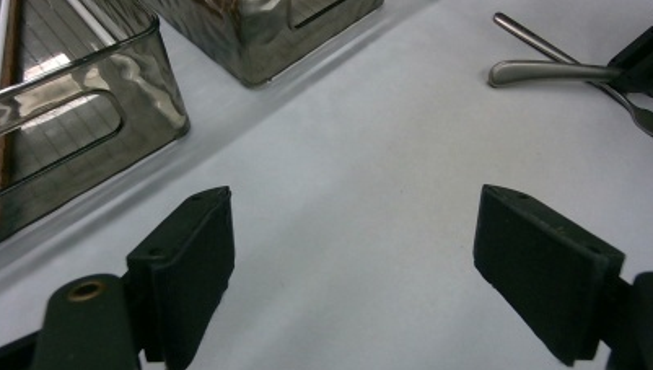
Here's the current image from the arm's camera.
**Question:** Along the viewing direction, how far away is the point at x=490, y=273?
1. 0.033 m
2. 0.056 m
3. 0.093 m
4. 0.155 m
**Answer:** 3

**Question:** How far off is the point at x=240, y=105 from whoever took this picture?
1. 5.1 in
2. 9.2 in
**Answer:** 2

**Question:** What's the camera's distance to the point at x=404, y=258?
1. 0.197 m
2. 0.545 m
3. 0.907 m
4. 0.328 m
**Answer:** 1

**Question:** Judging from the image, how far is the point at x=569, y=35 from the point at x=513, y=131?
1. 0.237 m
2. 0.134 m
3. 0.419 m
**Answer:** 2

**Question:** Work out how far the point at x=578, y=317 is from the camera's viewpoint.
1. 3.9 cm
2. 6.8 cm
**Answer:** 2

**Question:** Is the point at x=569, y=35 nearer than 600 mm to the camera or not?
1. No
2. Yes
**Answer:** 2

